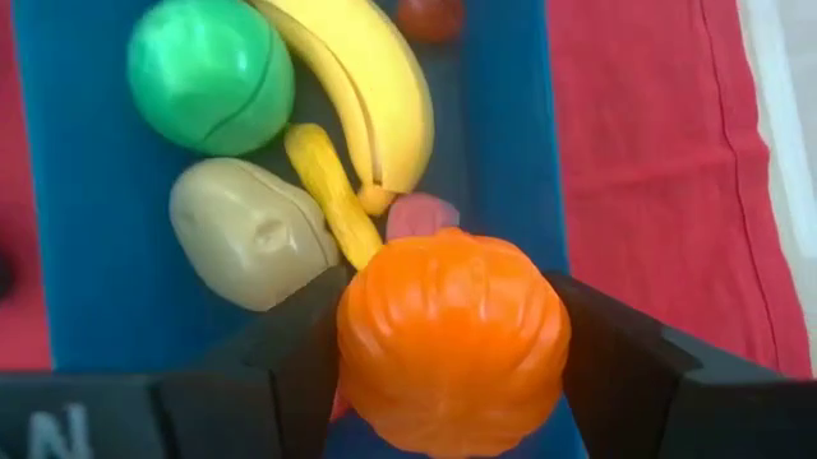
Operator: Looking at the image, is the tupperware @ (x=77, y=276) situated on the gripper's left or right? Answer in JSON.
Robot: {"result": "left"}
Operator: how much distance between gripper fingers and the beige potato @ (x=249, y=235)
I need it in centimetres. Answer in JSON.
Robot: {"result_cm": 6.5}
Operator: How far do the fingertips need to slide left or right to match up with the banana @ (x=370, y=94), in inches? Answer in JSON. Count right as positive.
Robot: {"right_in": -0.9}
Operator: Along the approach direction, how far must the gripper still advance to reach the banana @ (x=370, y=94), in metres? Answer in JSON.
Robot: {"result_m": 0.047}
